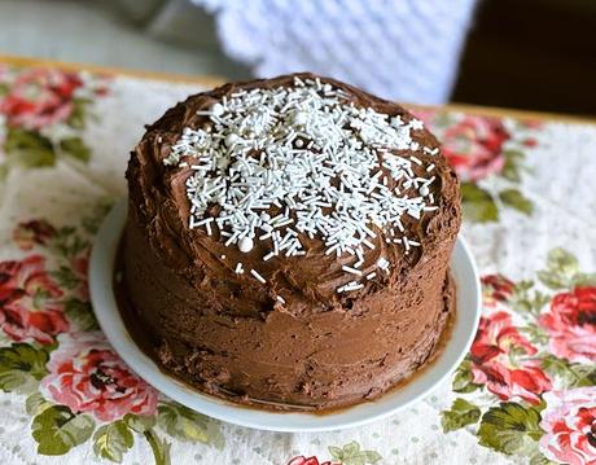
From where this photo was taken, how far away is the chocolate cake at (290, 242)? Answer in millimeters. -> ~833mm.
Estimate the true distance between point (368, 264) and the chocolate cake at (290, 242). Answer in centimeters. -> ~4.7cm.
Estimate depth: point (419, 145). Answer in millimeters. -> ~915mm.
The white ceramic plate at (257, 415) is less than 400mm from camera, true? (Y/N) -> N.
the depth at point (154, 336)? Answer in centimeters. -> ~88.0cm.
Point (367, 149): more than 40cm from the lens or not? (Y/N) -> Y.
